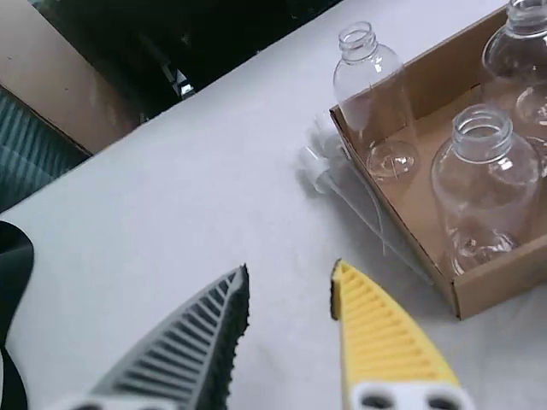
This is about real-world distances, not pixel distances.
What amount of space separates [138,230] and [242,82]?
0.530 feet

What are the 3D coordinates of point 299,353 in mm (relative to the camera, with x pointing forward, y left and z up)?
(221, -19, -86)

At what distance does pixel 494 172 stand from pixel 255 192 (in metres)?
0.18

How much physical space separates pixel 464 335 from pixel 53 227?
34.3 cm

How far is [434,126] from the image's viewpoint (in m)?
0.26

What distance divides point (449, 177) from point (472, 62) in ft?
0.47

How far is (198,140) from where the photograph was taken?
1.128 feet

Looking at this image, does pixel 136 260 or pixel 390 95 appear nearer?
pixel 390 95

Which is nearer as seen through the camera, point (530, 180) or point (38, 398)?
point (530, 180)

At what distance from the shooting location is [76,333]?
29.0 cm

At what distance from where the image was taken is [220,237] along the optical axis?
28.3 centimetres

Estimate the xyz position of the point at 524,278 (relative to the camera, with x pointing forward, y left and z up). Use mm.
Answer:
(177, -118, -35)

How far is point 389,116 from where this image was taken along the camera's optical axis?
22.4 centimetres

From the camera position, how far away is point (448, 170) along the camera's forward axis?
0.15 m

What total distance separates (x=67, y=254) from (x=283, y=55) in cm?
26.0

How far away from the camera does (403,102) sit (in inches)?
8.66

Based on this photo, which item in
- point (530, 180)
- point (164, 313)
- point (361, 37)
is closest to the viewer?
point (530, 180)

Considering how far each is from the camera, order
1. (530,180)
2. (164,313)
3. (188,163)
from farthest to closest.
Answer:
1. (188,163)
2. (164,313)
3. (530,180)

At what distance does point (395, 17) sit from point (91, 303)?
0.34 meters

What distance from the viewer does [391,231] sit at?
0.23 metres

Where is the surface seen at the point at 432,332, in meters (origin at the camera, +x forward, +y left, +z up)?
(0.200, -0.086, -0.068)

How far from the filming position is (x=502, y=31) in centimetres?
18.0

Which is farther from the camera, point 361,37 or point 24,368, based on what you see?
point 24,368
